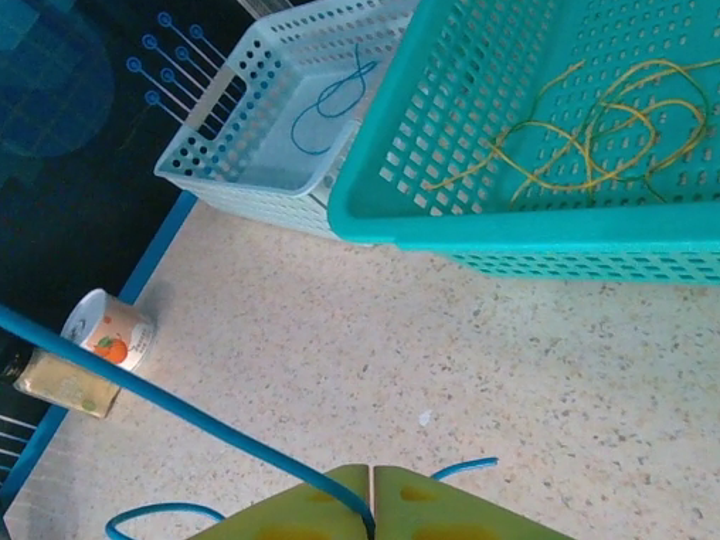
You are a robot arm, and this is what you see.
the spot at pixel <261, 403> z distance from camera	0.417 m
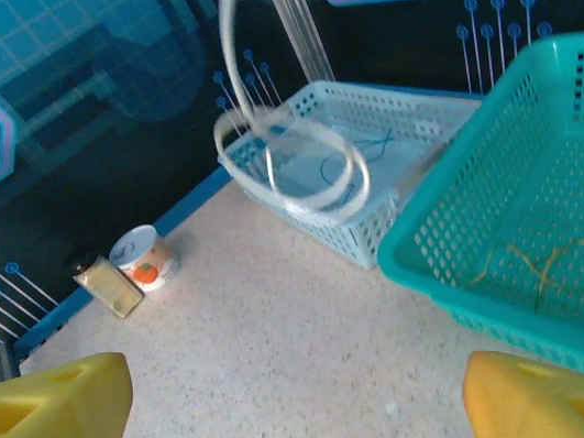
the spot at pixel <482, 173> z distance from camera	0.409 m
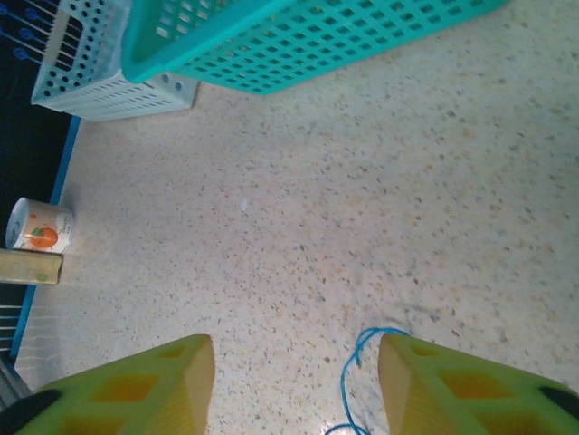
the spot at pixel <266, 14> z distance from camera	0.156 m
